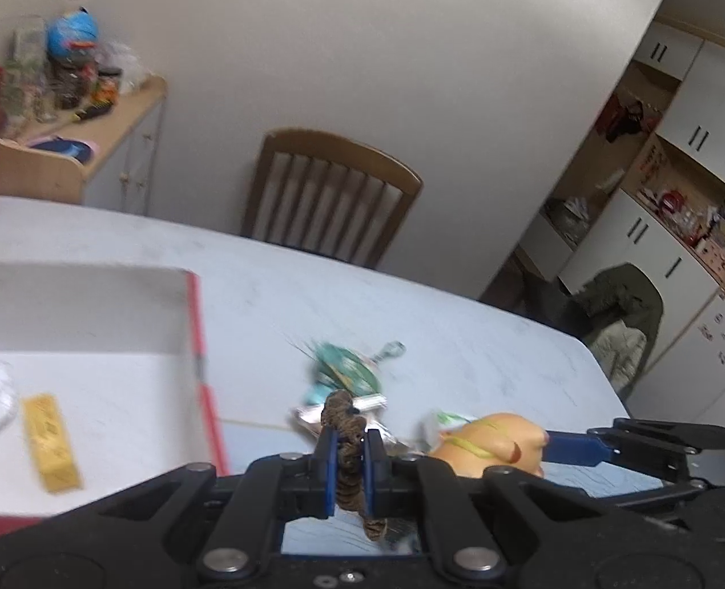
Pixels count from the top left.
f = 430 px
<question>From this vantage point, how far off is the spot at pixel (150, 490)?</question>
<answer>From the viewpoint of this photo, the spot at pixel (150, 490) is 7.4 centimetres away.</answer>
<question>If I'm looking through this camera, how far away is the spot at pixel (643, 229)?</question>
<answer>From the lens, the spot at pixel (643, 229) is about 209.7 centimetres away.</answer>
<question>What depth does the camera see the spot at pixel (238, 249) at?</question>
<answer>From where the picture was taken, the spot at pixel (238, 249) is about 57.8 centimetres away.</answer>
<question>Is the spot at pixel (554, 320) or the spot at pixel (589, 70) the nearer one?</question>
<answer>The nearer to the camera, of the spot at pixel (554, 320) and the spot at pixel (589, 70), is the spot at pixel (589, 70).</answer>
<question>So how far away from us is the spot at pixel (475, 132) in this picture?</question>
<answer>The spot at pixel (475, 132) is at a depth of 119.8 centimetres.</answer>
